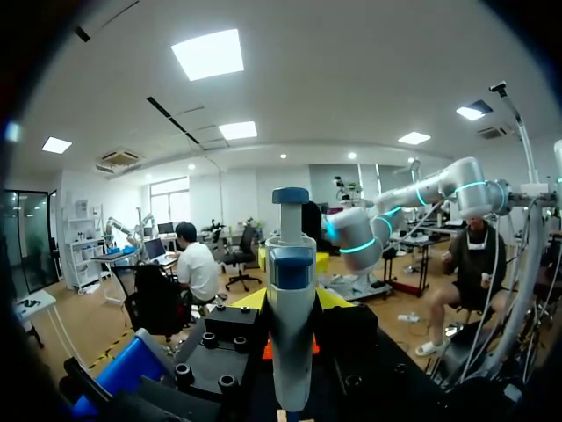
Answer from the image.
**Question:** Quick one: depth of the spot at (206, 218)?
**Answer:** The depth is 5.03 metres.

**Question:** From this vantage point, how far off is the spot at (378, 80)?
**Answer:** 1.58 metres, roughly.

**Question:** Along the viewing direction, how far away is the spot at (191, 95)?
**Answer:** Roughly 1.62 metres.

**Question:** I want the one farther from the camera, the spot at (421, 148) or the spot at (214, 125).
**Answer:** That would be the spot at (421, 148).

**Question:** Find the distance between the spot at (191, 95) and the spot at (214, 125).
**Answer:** approx 0.92 metres

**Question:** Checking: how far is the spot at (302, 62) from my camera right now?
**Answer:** It's 1.39 metres away.

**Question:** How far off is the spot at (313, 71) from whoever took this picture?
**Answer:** The spot at (313, 71) sits about 1.54 metres away.

